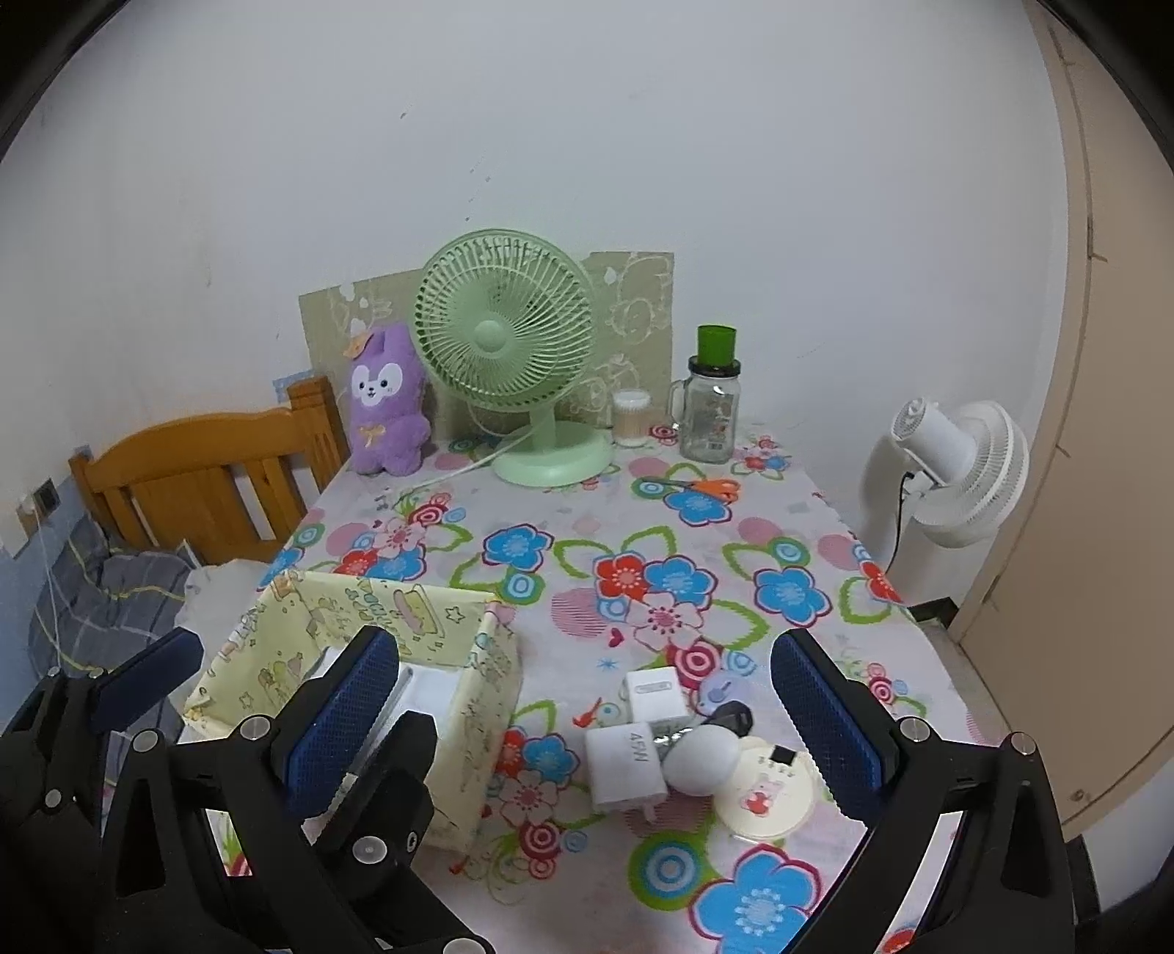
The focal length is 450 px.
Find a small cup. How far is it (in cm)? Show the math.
Pixel: (629, 405)
Endpoints: (631, 390), (631, 447)
Size in pixels = 447 − 390 = 57 px
Real size ≈ 8.6 cm
Distance = focal length × real size / size in pixels = 450 × 8.6 / 57 = 67.9 cm
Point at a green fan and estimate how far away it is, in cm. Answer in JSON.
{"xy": [503, 326], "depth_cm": 42.9}
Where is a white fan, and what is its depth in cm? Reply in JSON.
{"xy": [963, 492], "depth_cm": 56.7}
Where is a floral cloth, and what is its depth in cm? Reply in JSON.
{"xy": [621, 571], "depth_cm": 44.5}
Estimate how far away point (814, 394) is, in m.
0.71
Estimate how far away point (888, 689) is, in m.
0.29
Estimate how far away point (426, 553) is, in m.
0.48
